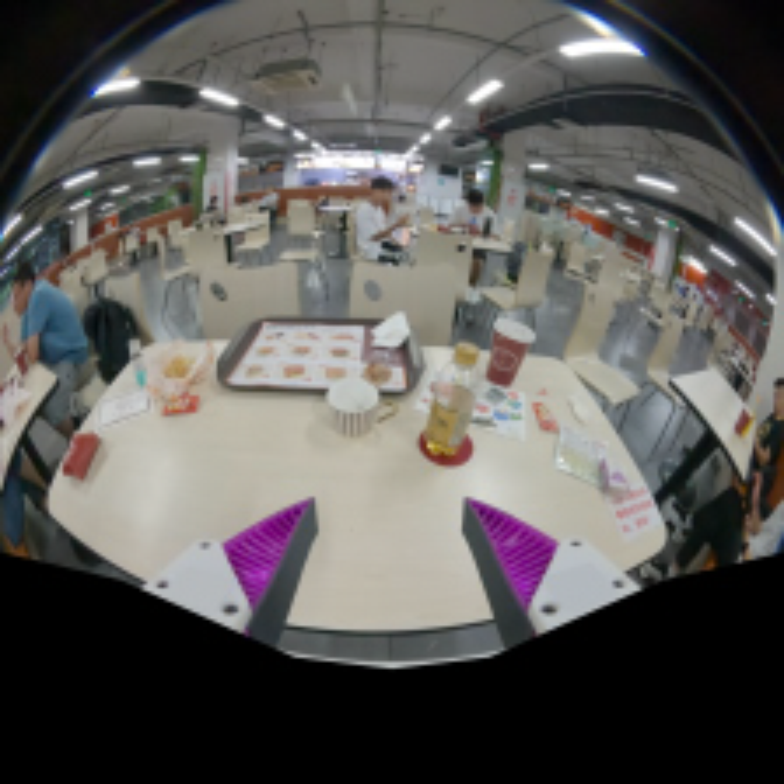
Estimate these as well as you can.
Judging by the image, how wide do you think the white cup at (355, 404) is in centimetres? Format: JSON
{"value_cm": 8.1}
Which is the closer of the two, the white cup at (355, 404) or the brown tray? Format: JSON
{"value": "white cup"}
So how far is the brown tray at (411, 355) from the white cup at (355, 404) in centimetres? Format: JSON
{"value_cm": 22.5}
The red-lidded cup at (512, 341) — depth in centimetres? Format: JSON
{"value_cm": 55.4}
